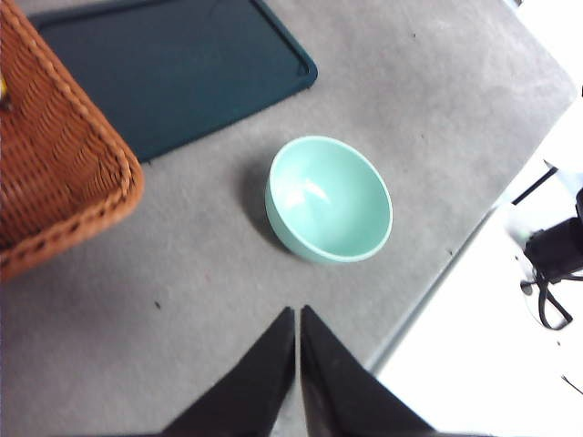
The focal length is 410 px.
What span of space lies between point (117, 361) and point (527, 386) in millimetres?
399

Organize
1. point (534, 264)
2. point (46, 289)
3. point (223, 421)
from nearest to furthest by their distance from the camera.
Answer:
1. point (223, 421)
2. point (46, 289)
3. point (534, 264)

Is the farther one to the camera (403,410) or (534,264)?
(534,264)

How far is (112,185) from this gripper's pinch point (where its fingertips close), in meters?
0.212

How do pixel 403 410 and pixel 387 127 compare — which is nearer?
pixel 403 410

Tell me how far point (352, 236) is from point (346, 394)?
0.320 m

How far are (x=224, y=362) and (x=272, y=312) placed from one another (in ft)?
0.188

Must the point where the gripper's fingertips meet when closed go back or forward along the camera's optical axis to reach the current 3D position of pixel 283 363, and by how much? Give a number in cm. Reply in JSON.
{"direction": "back", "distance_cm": 3.2}

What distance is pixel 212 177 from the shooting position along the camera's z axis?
382 mm

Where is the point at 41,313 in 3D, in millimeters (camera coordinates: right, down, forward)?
(-173, 64, 280)

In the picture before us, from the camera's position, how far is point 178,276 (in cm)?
33.0

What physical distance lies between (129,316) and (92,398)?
57 millimetres

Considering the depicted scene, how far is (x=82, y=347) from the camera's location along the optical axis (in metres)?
0.282

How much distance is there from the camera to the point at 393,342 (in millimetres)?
391

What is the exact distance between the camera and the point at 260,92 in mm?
447

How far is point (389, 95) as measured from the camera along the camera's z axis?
0.550 metres

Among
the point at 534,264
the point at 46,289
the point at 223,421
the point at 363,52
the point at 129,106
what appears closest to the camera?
the point at 223,421

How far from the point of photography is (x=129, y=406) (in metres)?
0.279

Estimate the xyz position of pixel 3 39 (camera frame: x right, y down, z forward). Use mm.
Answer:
(-215, -131, 300)

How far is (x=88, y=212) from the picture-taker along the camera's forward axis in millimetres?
260

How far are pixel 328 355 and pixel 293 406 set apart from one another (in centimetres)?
26.1

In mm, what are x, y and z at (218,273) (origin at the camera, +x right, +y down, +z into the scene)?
(-67, 46, 345)

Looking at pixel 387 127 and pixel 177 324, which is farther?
pixel 387 127

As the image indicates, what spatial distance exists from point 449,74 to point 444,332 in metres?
0.411

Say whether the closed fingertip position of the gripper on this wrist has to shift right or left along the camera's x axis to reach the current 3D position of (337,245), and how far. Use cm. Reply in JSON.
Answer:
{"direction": "right", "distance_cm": 3.6}

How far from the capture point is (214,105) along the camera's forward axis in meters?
0.414

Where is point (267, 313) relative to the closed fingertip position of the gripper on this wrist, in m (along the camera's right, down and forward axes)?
(-0.027, 0.050, 0.225)
